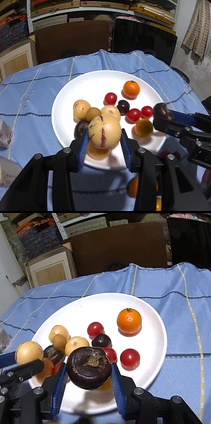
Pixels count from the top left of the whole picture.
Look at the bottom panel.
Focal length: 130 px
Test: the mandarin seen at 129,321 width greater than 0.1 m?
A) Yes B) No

B) No

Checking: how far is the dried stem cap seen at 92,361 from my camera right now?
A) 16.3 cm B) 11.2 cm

B) 11.2 cm

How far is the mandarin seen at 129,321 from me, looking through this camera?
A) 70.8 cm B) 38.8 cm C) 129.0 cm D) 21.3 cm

D) 21.3 cm

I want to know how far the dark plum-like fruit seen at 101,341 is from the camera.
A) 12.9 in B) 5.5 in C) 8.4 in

C) 8.4 in

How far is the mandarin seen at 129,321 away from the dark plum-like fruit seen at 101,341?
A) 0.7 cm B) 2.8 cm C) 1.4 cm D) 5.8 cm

D) 5.8 cm

